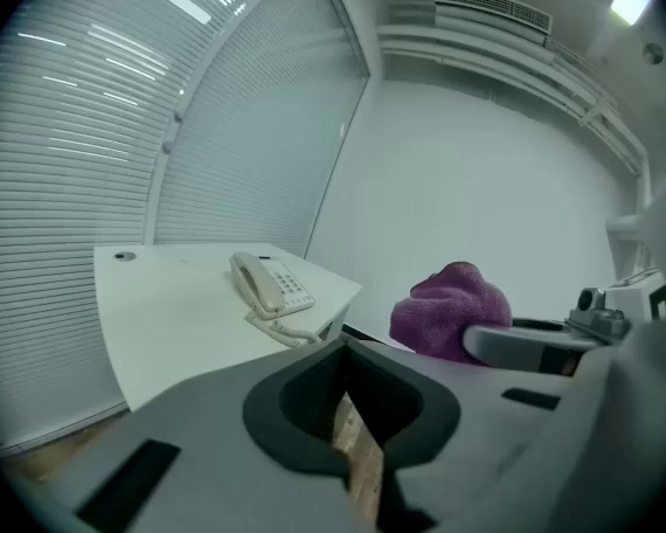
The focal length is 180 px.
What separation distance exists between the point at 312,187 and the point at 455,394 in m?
1.31

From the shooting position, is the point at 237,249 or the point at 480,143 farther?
the point at 480,143

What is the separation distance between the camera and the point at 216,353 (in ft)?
0.87

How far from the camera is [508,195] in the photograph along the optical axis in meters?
0.91

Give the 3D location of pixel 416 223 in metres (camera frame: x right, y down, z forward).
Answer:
(0.607, -0.309, 1.177)

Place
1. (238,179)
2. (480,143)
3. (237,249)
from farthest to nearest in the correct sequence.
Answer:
(480,143) → (237,249) → (238,179)

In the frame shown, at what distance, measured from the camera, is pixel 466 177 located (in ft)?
3.31

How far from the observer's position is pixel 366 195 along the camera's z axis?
4.164 ft

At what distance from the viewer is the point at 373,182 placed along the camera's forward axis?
1240 millimetres

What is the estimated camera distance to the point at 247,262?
44.7 centimetres

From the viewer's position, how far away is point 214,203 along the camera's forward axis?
2.113 ft

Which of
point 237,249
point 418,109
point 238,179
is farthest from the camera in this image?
point 418,109

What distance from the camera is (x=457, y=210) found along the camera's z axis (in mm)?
1070

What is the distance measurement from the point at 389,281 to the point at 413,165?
91.0 cm

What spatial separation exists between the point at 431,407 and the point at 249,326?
0.39 metres

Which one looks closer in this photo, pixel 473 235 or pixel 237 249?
pixel 237 249

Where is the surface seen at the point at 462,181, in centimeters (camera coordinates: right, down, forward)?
(95.2, -62.4, 102.6)

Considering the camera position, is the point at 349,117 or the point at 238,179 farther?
the point at 349,117

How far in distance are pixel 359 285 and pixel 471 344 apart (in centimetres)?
75.2

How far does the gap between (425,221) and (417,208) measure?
0.11m

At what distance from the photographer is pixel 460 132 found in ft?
3.17

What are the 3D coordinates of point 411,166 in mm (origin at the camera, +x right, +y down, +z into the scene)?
(588, -755, 1134)

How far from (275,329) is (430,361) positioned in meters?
0.34
